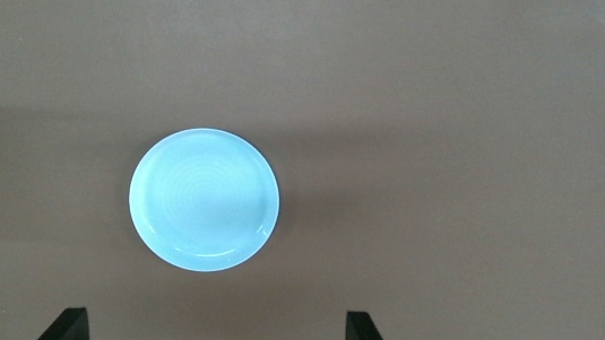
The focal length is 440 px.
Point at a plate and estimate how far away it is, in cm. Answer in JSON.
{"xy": [204, 189], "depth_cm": 55.6}
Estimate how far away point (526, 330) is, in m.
0.603
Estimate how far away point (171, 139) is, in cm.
54.1
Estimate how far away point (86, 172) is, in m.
0.552
